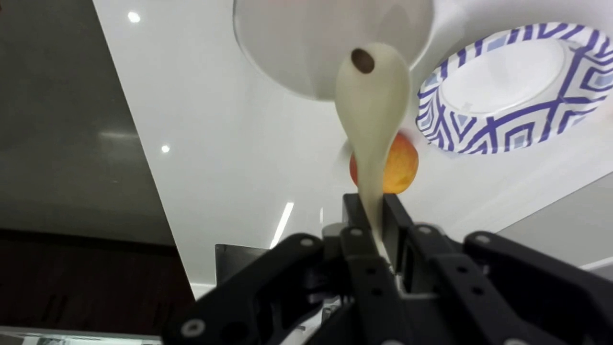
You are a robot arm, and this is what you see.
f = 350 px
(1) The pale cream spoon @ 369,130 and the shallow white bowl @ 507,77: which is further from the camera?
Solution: The shallow white bowl sits farther back.
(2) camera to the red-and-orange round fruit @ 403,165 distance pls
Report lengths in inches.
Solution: Close to 14.8 inches.
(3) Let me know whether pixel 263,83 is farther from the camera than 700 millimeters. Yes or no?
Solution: No.
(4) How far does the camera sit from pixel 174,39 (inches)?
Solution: Around 11.9 inches.
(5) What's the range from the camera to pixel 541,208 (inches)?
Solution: About 21.8 inches from the camera.
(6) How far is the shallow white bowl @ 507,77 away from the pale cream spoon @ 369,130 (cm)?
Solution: Around 22.6 centimeters, point to point.
